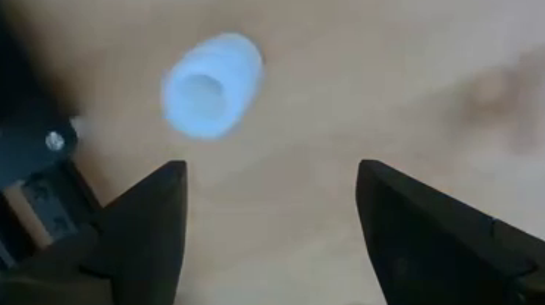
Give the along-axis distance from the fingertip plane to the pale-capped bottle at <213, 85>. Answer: 3.0 inches
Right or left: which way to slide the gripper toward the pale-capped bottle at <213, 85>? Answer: left
